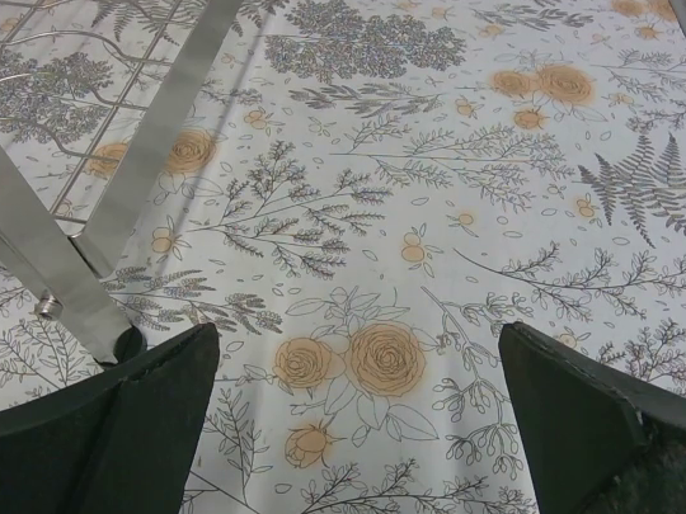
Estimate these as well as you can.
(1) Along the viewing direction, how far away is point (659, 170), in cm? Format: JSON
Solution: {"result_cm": 33.1}
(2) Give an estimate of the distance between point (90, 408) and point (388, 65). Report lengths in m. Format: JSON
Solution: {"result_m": 0.345}
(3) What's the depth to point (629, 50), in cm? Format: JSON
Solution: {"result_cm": 40.5}
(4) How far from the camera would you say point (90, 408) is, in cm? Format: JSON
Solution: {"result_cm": 8.5}
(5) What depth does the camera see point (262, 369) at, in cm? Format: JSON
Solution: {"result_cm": 24.1}
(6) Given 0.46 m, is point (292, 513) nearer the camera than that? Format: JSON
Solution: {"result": true}
